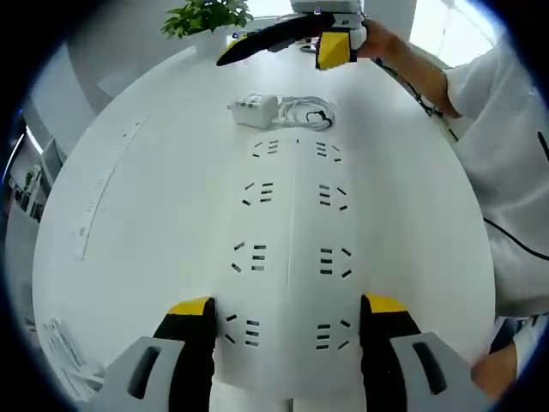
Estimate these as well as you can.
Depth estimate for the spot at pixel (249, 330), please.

85 mm

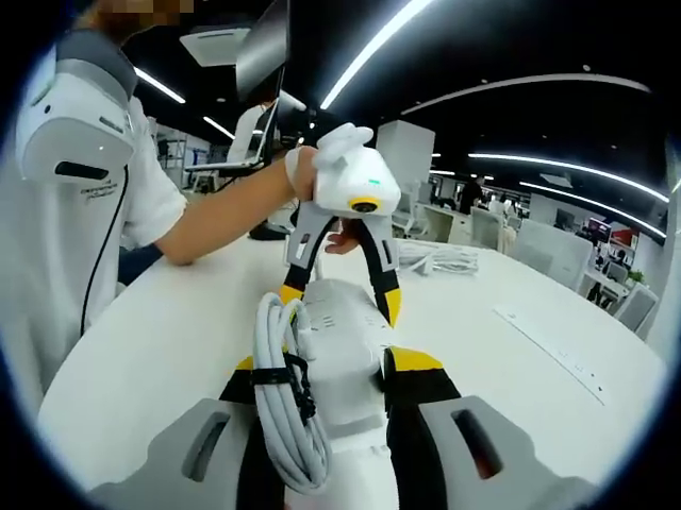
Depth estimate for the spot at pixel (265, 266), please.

369 mm

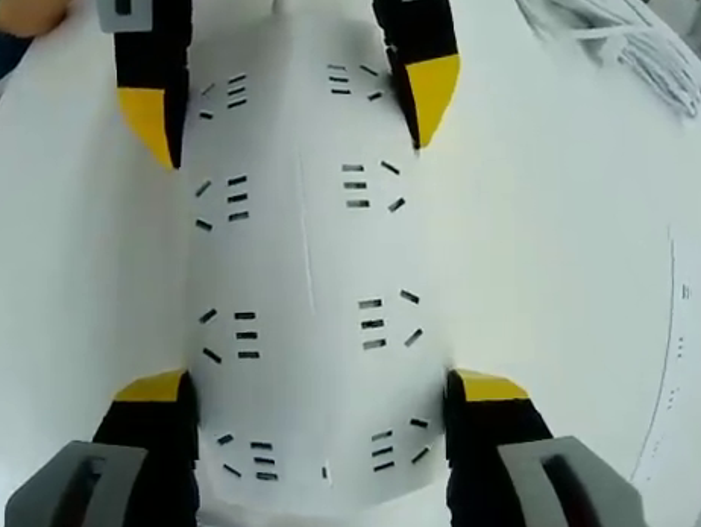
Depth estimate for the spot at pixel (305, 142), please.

108 mm

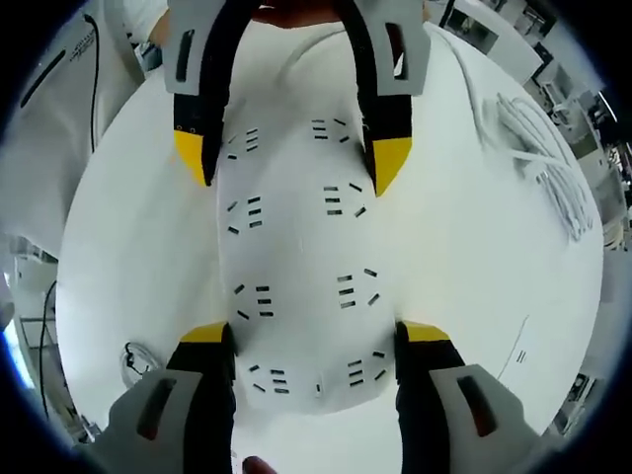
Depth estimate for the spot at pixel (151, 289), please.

124 mm

